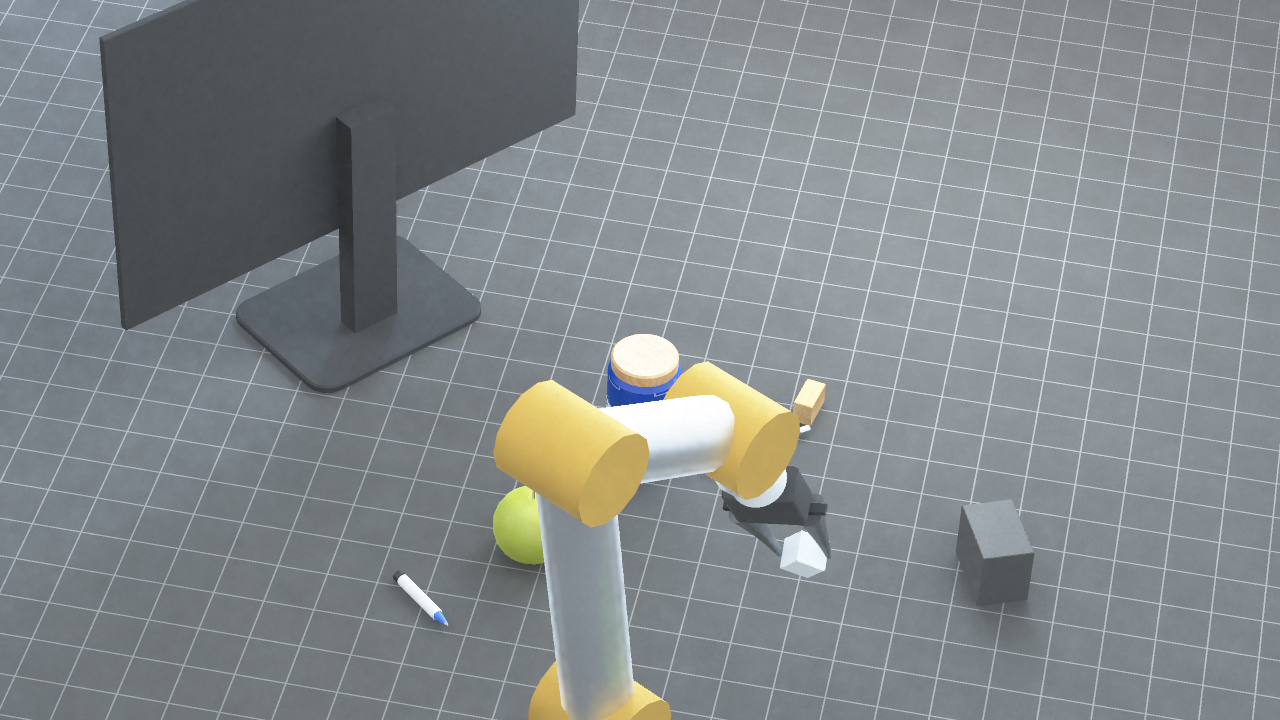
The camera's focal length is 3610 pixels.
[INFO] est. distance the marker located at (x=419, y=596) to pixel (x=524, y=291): 0.48 m
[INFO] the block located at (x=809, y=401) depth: 3.69 m
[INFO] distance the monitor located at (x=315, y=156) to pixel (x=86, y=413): 0.36 m
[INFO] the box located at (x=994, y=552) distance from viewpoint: 3.48 m
